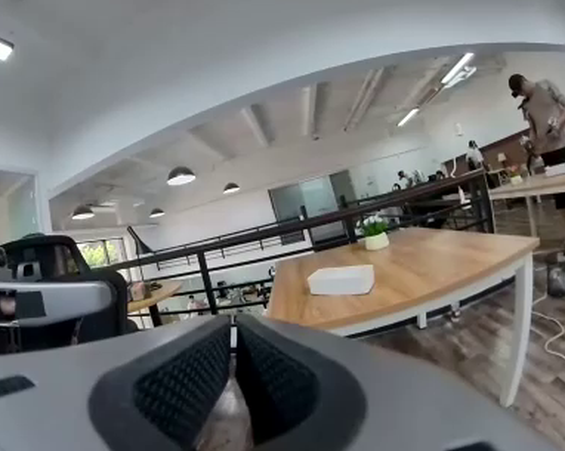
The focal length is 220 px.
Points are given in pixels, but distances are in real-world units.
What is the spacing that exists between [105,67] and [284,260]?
10.019ft

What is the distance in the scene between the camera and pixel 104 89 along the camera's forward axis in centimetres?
184.7

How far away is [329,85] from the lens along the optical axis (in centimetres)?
443.3

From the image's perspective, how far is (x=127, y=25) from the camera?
1682 mm

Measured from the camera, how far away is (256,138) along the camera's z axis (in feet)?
20.52

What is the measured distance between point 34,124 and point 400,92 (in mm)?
7479

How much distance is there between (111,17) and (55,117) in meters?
1.67

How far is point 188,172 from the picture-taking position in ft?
11.57

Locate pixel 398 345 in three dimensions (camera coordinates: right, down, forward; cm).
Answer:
(84.1, 83.7, 147.9)

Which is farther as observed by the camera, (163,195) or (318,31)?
(163,195)

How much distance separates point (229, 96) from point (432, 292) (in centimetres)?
195.6

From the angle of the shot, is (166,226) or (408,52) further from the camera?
(166,226)

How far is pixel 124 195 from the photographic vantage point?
5633 millimetres

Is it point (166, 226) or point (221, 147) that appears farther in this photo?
point (166, 226)

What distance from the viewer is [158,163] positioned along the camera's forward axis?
548.5 cm

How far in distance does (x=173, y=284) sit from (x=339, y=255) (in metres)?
1.22

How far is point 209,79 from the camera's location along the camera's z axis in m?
1.77

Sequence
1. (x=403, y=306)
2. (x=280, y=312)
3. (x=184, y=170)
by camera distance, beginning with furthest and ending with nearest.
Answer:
(x=184, y=170), (x=280, y=312), (x=403, y=306)

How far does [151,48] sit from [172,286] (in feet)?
8.33

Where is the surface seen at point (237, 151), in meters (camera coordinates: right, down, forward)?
(-1.380, -2.352, 6.769)

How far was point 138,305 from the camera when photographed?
113.8 centimetres

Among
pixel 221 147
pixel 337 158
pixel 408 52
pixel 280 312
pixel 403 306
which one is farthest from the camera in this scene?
pixel 337 158

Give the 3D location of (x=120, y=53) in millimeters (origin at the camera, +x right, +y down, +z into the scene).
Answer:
(-1836, -2069, 1770)
